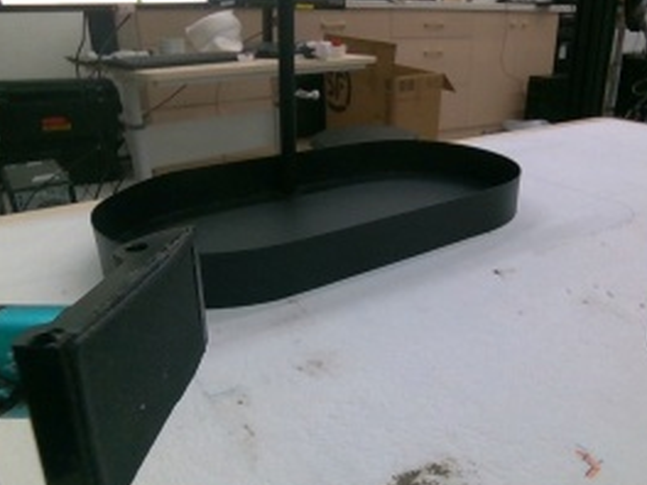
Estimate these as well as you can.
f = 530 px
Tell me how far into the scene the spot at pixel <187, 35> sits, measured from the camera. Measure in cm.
184.6 cm
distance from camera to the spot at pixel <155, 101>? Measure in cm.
247.0 cm
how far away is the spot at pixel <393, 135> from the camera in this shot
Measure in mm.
1506 mm
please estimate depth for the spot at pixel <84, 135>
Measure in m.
2.615 m
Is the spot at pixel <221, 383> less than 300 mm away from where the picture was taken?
Yep
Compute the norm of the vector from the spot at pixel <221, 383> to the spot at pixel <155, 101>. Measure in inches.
97.0 in
